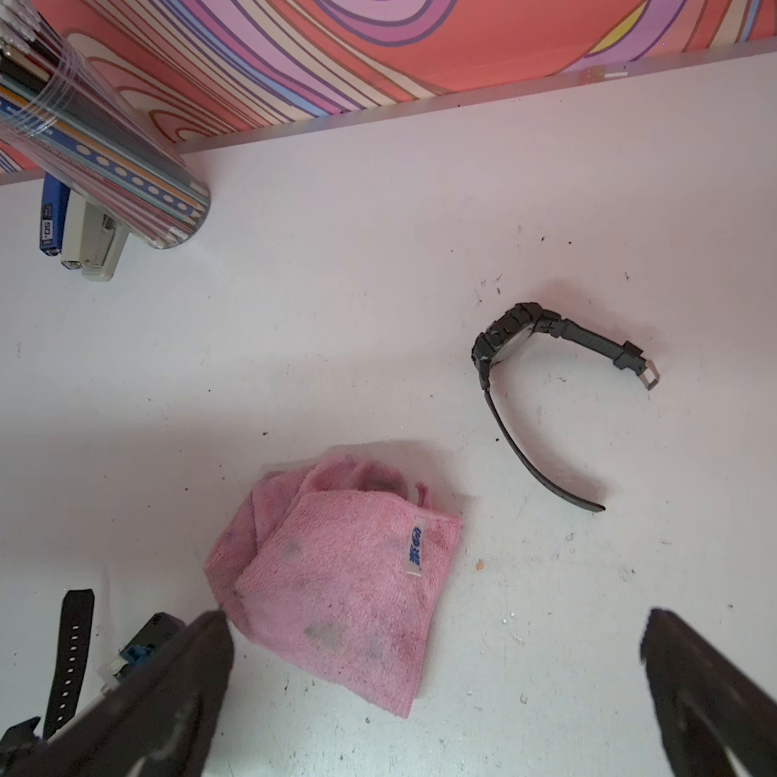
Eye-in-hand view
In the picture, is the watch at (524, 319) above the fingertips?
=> yes
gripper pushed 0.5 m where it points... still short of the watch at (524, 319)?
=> no
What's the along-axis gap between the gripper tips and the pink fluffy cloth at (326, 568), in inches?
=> 5.6 in
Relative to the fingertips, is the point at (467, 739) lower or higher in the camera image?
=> lower
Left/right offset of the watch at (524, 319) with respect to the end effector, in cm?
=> right: 5.5 cm
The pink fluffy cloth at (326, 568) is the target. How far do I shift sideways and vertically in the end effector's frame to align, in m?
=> left: 0.077 m / down: 0.138 m
